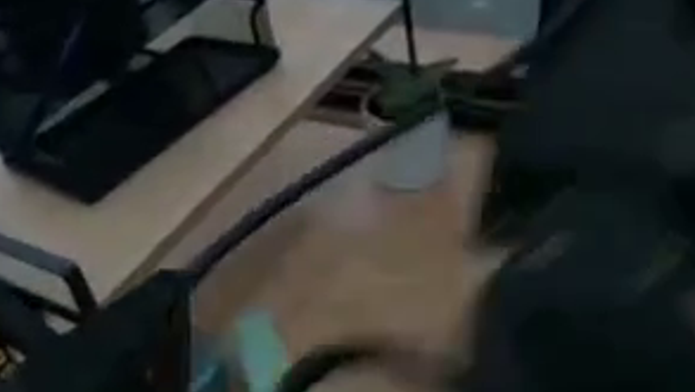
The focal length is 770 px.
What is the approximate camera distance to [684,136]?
263 mm

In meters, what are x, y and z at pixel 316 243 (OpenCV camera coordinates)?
(-0.028, 0.040, 0.654)

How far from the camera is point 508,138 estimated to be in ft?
0.935

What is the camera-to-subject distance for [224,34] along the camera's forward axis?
2.094ft

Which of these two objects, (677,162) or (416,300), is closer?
(677,162)

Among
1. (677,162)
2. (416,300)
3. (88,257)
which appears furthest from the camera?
(416,300)

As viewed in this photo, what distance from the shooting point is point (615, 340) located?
85 millimetres

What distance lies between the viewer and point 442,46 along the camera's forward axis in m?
0.881

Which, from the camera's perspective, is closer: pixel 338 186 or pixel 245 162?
pixel 245 162

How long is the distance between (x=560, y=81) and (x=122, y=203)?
0.304 meters

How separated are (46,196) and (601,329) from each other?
47.6cm

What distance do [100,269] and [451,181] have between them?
1.160 ft

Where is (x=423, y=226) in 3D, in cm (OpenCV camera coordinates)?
(6.2, 2.5, 65.2)

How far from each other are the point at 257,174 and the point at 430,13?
1.861m

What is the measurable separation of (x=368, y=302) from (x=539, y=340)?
1.634 feet

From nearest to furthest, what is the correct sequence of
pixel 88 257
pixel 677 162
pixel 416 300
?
pixel 677 162, pixel 88 257, pixel 416 300

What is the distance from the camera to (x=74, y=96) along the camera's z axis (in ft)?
1.808

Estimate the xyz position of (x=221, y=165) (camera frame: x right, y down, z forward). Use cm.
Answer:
(-8.4, -2.1, 50.6)

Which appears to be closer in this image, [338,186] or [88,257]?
[88,257]

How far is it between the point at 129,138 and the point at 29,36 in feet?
0.319

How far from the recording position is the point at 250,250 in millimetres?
660

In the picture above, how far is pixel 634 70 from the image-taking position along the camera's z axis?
0.277 meters

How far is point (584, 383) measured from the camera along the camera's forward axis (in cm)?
8.9
